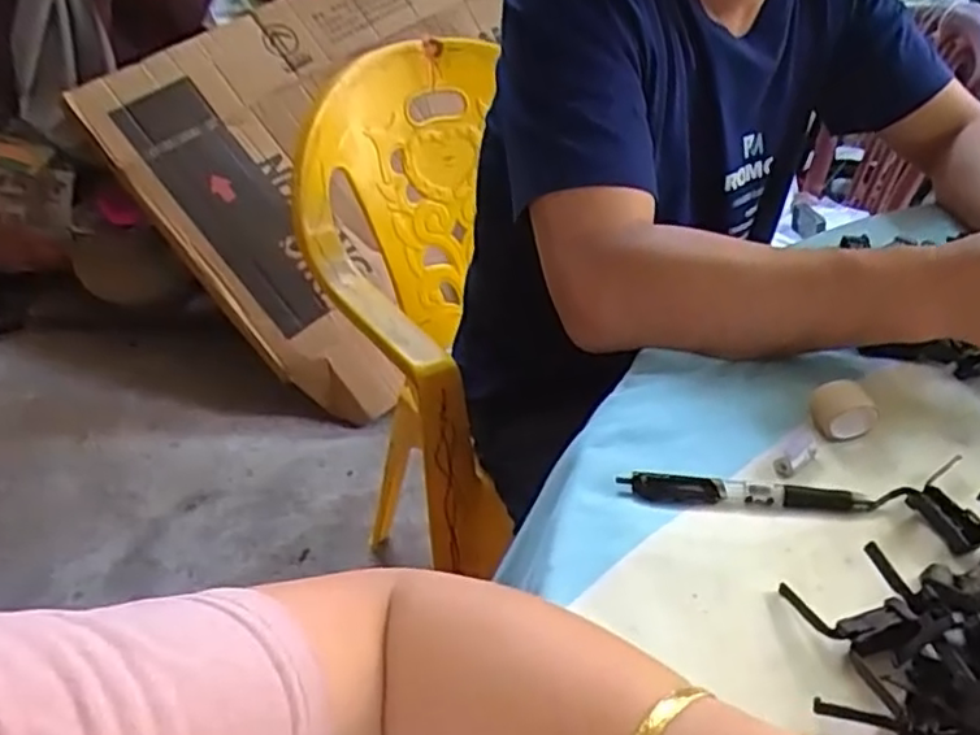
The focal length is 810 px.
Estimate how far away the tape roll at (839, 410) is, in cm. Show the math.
Opposite edges: (809, 411), (877, 411)
True size across the view ≈ 4.2 cm
Size in pixels = 877 - 809 = 68 px
Distance = focal length · true size / size in pixels = 810 · 4.2 / 68 = 50.0 cm
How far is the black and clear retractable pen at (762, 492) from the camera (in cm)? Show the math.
Opposite edges: (615, 482), (877, 505)
True size across the view ≈ 14.7 cm
Size in pixels = √((877 - 615)² + (505 - 482)²) = 263 px
Distance = focal length · true size / size in pixels = 810 · 14.7 / 263 = 45.3 cm
